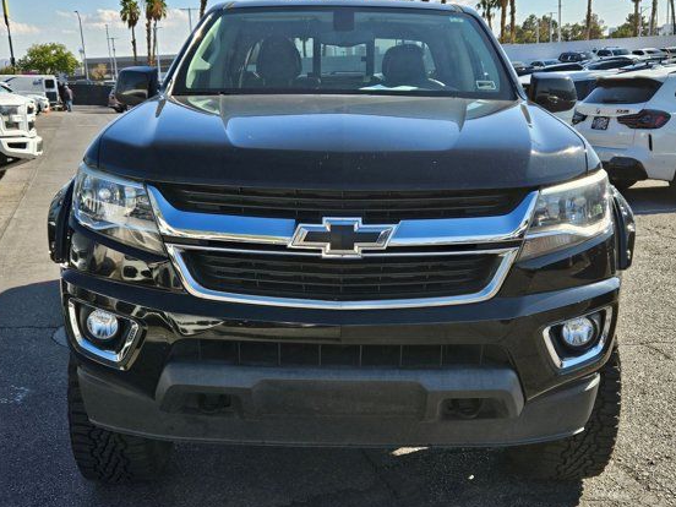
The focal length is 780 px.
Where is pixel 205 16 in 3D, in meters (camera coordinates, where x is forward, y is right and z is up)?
(4.06, -0.69, 1.24)

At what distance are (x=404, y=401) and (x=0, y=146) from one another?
919cm

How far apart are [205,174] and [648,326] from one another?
11.8ft

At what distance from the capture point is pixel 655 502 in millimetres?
2905

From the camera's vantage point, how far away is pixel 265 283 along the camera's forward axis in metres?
2.33

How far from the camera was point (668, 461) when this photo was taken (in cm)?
321

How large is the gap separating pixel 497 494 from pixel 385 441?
0.80 metres

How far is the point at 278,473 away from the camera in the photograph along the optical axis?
3127 mm

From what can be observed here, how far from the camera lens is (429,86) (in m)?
3.60

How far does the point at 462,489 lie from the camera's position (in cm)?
300

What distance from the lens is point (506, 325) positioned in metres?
2.28

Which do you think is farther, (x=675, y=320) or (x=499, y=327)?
(x=675, y=320)

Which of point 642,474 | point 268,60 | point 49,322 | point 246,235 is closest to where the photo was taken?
point 246,235

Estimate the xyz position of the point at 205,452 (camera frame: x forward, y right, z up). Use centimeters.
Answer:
(329, -56, -83)

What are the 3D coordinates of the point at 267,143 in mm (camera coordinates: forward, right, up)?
(2418, -219, 341)

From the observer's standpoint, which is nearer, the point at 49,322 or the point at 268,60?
the point at 268,60

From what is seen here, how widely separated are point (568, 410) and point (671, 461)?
1060 millimetres

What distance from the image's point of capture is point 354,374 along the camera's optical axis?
2269 mm

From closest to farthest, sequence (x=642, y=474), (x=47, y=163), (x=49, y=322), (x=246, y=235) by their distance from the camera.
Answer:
1. (x=246, y=235)
2. (x=642, y=474)
3. (x=49, y=322)
4. (x=47, y=163)

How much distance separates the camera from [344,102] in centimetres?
308

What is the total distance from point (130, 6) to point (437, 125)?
73991 mm

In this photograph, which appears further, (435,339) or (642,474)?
(642,474)

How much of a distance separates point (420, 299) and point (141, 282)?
84 centimetres
